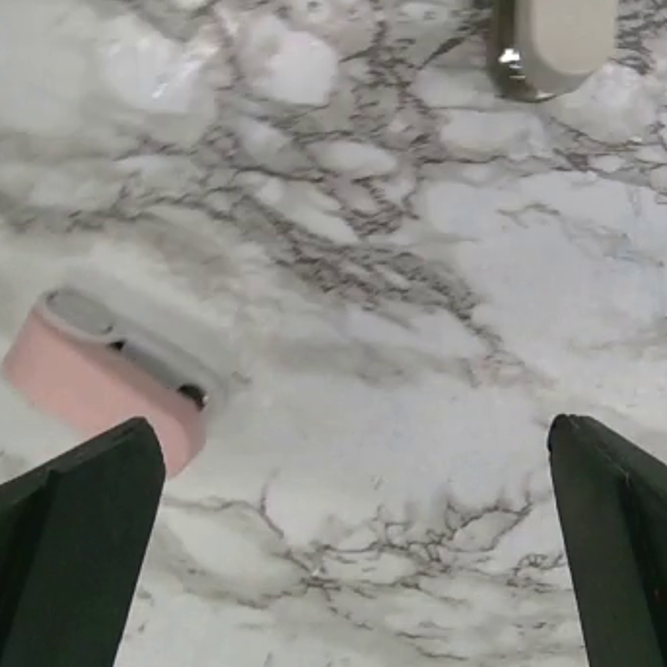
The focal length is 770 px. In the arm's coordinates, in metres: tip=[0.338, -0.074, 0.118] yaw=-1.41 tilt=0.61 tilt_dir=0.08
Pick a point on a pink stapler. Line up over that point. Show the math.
Pink stapler: pixel (88, 366)
Spot straight below the gripper: (350, 310)
Gap right in the image: about -0.074 m
Gap up in the image: about -0.007 m
Image right, in the arm's axes = (cos(yaw), sin(yaw)) = (cos(-1.41), sin(-1.41)) = (0.160, -0.987)
Image up, in the arm's axes = (-sin(yaw), cos(yaw)) = (0.987, 0.160)
Move = gap right * image right + gap up * image up = -0.074 * (0.160, -0.987) + (-0.007) * (0.987, 0.160) = (-0.019, 0.072) m
Target = tip + move = (0.338, -0.074) + (-0.019, 0.072) = (0.319, -0.002) m
Length of the move = sqrt((-0.019)^2 + 0.072^2) = 0.074 m
Lined up before moving (within 0.02 m)? 0.074 >= 0.02, so no
